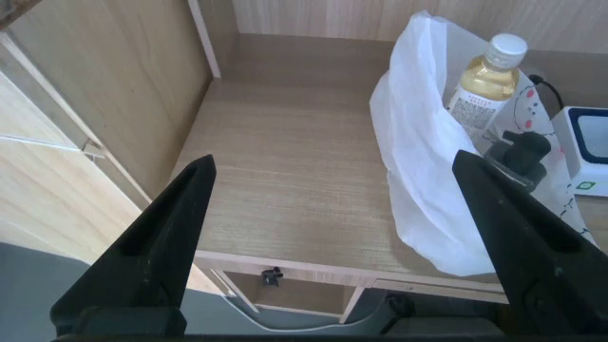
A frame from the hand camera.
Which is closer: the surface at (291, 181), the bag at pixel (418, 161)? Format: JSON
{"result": "bag at pixel (418, 161)"}

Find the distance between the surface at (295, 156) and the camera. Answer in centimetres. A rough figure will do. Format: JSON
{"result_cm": 48}

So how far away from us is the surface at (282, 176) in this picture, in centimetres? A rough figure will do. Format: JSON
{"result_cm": 46}

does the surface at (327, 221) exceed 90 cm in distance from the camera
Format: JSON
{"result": false}

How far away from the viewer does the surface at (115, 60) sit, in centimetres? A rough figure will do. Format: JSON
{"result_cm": 37}

